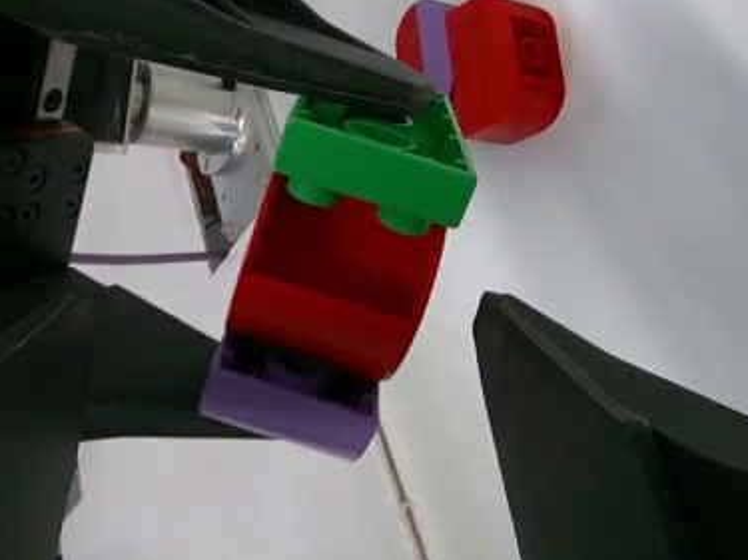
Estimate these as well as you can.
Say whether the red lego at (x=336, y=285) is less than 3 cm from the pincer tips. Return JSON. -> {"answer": true}
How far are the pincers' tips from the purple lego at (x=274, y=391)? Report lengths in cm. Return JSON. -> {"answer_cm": 1.6}
